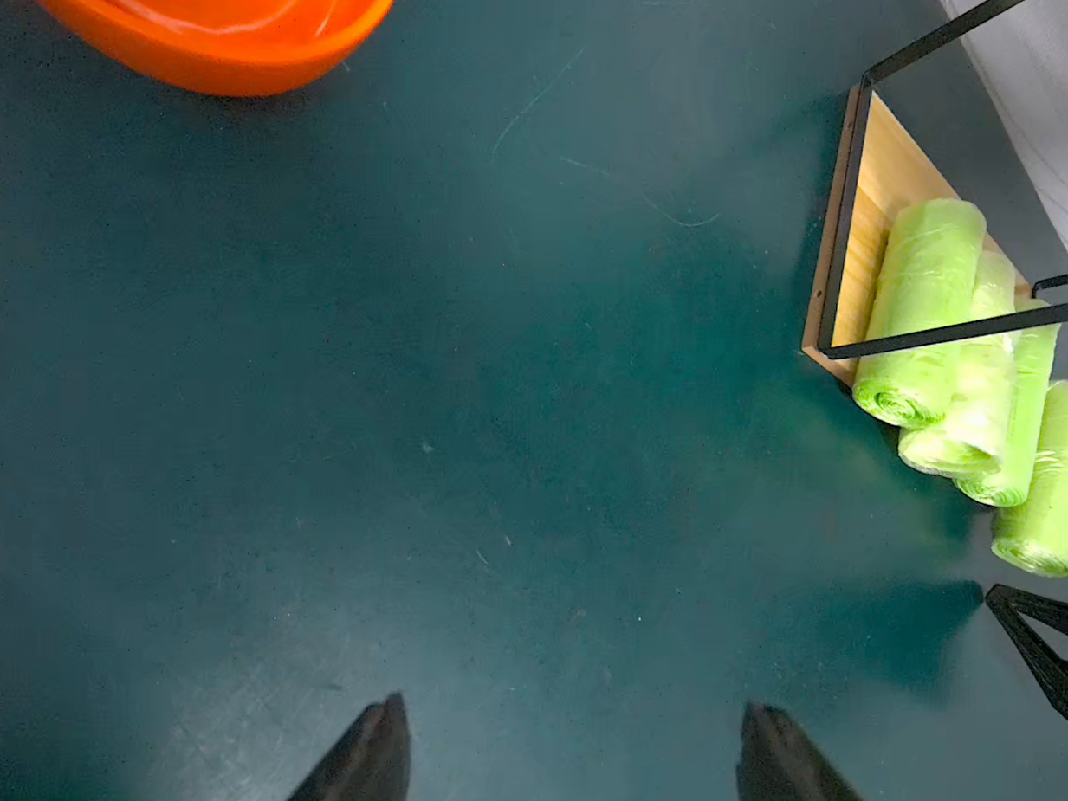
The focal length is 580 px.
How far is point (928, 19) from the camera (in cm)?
48.7
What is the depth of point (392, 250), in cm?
22.5
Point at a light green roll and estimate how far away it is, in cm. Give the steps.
Position in the image: (1033, 530)
Endpoints: (1028, 570), (1065, 381)
Apparent span = √((1065 - 1028)² + (570 - 381)²) = 193 px
Physical span ≈ 13.9 cm
Depth = focal length · physical span / apparent span = 580 · 13.9 / 193 = 41.8 cm
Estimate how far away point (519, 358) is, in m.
0.25
